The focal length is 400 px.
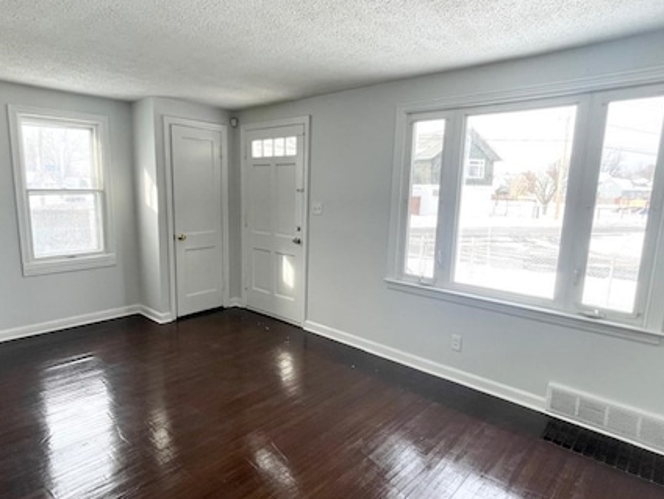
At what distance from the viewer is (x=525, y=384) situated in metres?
2.95

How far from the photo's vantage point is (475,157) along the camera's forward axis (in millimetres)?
3128

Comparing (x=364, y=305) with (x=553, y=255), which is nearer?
(x=553, y=255)

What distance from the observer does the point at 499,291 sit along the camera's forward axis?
3.07m

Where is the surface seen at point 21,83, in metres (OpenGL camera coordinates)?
(-2.82, 1.49, -3.47)

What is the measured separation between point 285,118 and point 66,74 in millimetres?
1985

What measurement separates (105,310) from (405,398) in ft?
11.2

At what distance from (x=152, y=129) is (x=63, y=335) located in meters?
2.28

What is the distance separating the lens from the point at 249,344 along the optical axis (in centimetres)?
386

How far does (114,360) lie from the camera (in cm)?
334

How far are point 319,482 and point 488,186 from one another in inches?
90.4

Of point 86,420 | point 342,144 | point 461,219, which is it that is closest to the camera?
point 86,420

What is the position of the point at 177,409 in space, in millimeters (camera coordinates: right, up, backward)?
(-1074, -1100, -2676)

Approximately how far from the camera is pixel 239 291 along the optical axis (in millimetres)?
5111

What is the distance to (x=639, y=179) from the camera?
248 cm

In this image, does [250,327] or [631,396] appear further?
[250,327]

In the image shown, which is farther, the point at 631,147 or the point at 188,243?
the point at 188,243

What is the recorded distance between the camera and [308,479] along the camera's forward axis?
6.86 ft

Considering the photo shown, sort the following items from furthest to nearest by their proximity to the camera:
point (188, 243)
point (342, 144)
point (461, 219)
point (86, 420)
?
point (188, 243)
point (342, 144)
point (461, 219)
point (86, 420)

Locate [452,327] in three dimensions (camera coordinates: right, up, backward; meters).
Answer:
(0.95, -0.63, -3.28)

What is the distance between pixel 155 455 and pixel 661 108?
345cm

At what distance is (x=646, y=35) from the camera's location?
2.39 m

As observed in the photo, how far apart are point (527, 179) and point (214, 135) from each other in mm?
3326
